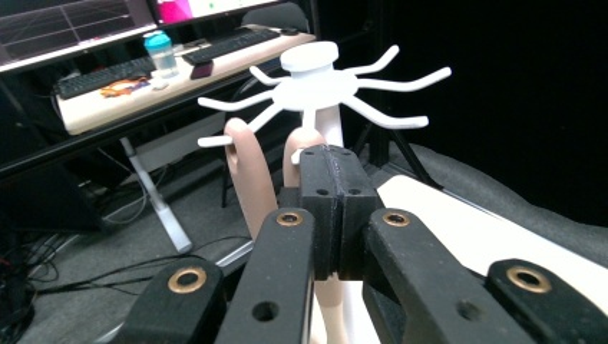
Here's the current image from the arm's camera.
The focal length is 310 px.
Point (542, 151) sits 118.0 centimetres from the camera.
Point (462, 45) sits 119.5 centimetres from the camera.
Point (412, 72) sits 142.9 centimetres from the camera.
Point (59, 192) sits 139.9 centimetres from the camera.
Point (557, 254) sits 51.6 centimetres from the camera.
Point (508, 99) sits 117.4 centimetres from the camera.
